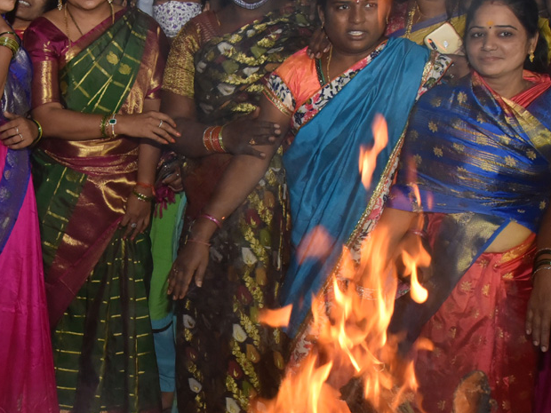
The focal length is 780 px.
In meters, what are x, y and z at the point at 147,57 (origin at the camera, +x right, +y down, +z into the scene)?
(-0.61, -0.71, 3.72)

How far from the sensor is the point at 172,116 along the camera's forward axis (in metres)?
3.58

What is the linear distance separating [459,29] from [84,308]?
2089mm

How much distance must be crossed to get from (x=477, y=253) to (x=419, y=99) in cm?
67

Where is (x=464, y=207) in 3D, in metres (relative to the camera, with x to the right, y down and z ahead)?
(0.73, 0.01, 3.13)

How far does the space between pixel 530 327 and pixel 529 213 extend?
45cm

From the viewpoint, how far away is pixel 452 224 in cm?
314

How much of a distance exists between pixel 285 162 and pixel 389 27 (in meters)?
0.77

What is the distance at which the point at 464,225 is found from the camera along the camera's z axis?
3.12 metres

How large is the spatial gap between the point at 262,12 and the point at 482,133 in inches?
45.7

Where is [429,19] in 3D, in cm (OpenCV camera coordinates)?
(66, -81, 354)

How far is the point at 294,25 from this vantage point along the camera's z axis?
353 cm

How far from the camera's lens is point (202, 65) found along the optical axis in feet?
11.6

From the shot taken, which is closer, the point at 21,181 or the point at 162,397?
the point at 21,181

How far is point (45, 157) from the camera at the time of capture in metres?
3.60

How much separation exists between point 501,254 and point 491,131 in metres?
0.47

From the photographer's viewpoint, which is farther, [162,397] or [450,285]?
[162,397]

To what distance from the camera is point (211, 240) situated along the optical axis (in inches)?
138

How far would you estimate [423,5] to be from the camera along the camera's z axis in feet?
11.7

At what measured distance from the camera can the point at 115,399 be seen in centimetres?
364

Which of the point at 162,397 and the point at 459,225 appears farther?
the point at 162,397
